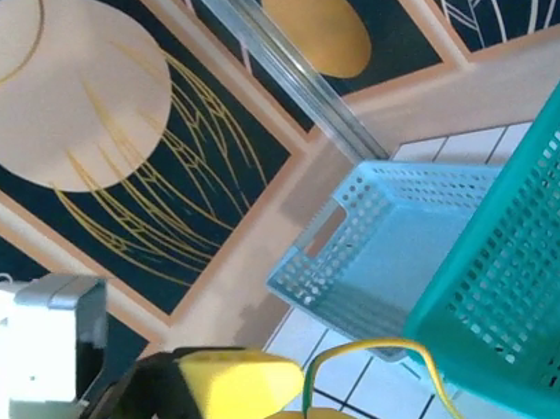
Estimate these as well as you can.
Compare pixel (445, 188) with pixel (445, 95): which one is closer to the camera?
pixel (445, 188)
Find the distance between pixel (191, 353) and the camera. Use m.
Its depth is about 0.283 m.
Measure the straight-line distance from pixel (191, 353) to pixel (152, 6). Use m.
roughly 0.600 m
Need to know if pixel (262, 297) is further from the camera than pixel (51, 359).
yes
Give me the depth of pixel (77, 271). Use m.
Somewhere near 0.701 m.
